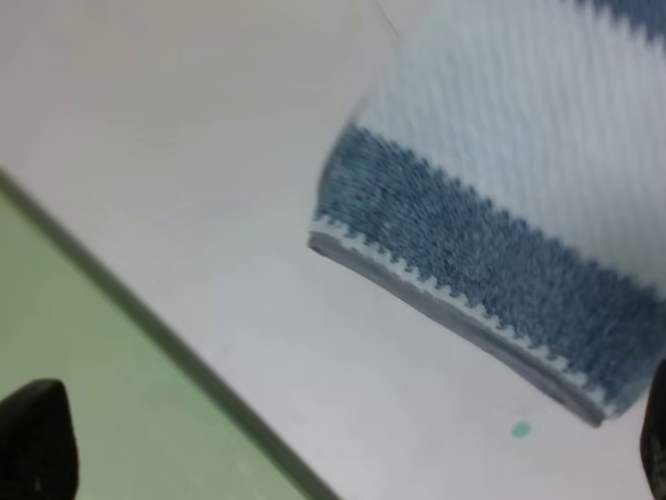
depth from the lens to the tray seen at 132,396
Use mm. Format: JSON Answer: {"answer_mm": 379}
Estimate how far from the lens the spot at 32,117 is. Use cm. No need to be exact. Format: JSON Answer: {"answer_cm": 42}
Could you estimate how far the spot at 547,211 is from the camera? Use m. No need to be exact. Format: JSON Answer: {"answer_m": 0.30}
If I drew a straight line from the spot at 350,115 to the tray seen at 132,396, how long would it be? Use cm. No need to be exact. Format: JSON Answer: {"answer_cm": 19}
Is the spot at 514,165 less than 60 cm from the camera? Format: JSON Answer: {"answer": true}
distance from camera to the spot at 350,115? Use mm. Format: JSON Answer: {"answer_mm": 356}
